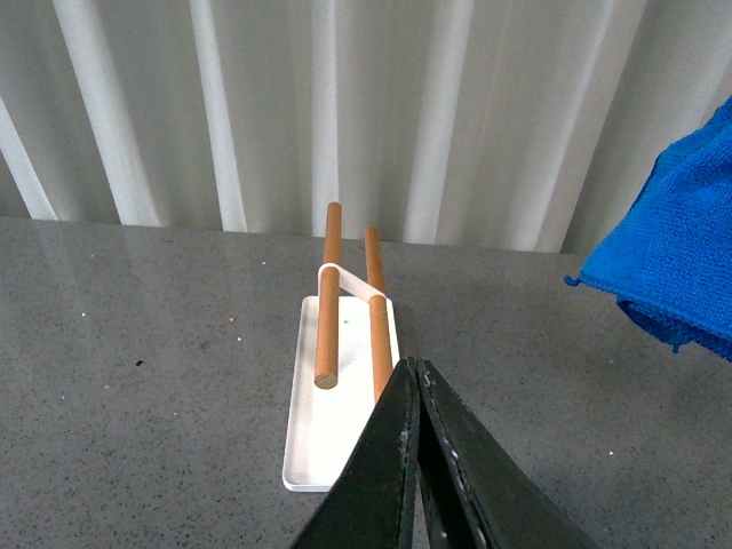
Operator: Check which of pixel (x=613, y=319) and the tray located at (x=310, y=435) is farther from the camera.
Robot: Probably pixel (x=613, y=319).
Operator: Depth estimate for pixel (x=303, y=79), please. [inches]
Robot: The depth is 23 inches.
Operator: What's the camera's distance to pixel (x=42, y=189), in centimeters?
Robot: Estimated at 66 centimeters.
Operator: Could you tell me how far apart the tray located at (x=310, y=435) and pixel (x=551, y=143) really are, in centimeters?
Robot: Roughly 48 centimeters in a straight line.
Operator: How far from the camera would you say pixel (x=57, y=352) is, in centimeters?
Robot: Depth: 48 centimeters.
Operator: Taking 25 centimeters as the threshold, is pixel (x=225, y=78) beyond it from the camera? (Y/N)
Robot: Y
